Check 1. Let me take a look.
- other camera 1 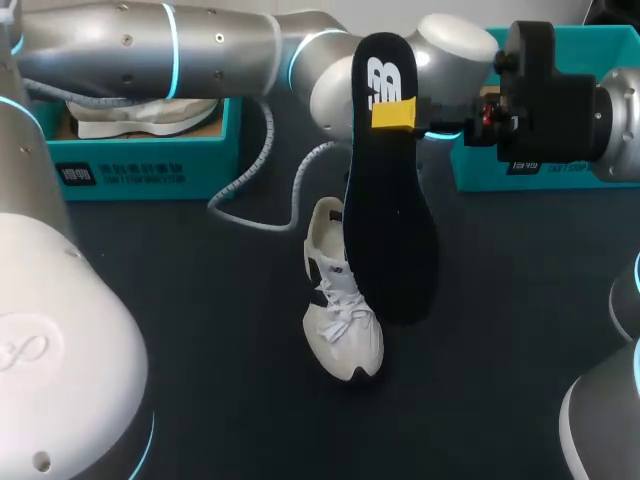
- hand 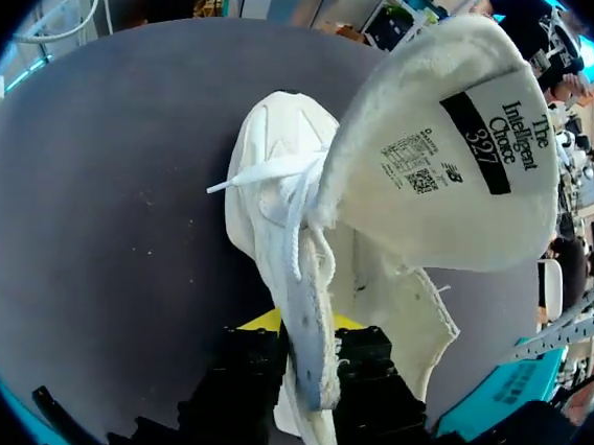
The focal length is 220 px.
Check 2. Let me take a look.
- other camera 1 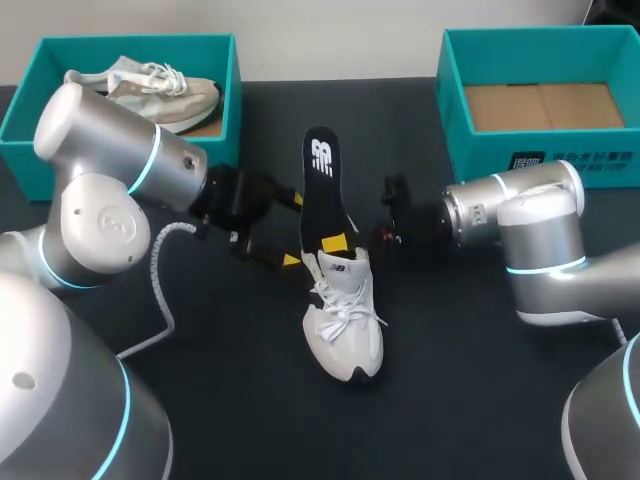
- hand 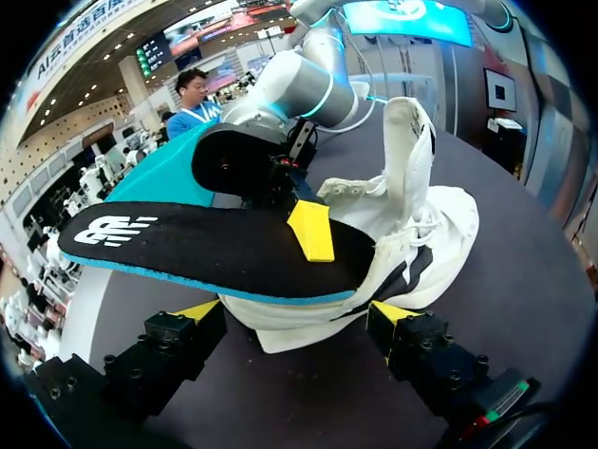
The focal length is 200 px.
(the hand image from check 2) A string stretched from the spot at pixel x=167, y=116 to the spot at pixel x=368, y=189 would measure three thousand five hundred eighty-four millimetres.
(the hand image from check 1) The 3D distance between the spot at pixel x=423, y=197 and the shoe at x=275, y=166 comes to sixty-four millimetres.
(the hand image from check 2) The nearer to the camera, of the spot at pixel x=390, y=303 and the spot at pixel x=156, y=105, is the spot at pixel x=390, y=303.
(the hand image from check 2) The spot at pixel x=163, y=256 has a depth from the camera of seventy-three millimetres.
